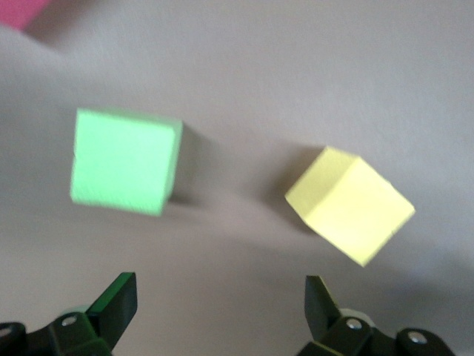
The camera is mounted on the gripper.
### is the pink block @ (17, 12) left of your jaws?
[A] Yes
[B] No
A

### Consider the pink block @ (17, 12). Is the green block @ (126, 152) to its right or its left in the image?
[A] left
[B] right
B

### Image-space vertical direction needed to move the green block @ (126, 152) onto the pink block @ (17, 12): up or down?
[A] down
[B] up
B

